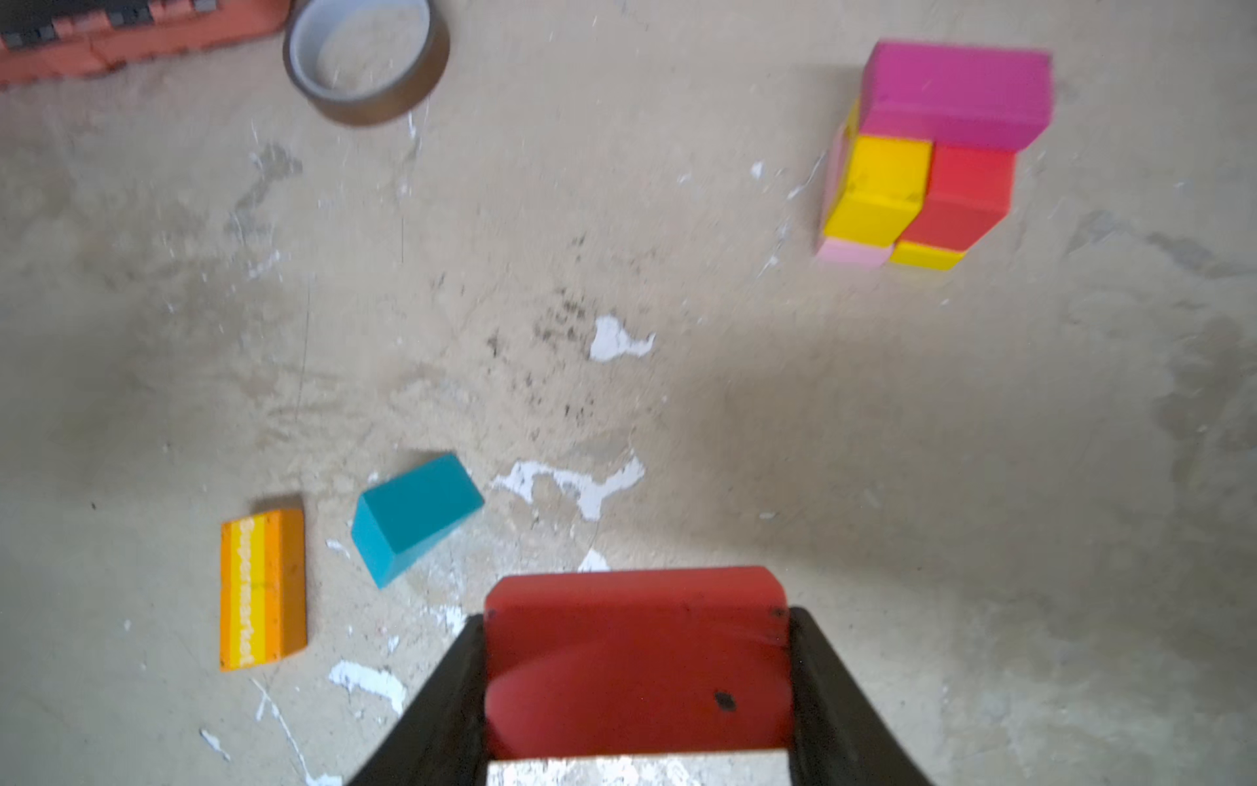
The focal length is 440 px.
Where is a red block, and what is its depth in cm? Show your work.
Position in the image: (971, 175)
Endpoints: (927, 190), (1010, 207)
Apparent span = sqrt((1010 - 927)^2 + (207 - 190)^2) = 85 px
Actual span: about 3.0 cm
Depth = focal length * actual span / apparent span = 440 * 3.0 / 85 = 15.5 cm
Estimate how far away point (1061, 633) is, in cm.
17.2
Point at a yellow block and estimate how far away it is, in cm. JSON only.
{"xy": [264, 542], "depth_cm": 19.3}
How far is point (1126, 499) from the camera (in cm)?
18.0
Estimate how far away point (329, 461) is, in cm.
21.4
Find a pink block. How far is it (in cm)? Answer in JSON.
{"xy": [971, 96], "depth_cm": 15.6}
